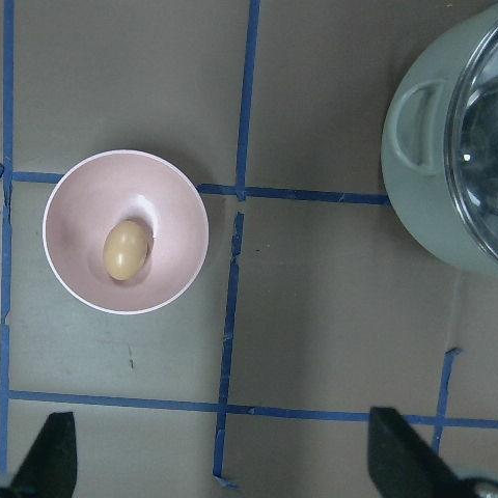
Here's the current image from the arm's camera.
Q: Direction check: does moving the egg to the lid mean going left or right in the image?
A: right
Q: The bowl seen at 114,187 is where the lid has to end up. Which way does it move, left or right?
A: left
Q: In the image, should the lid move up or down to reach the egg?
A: down
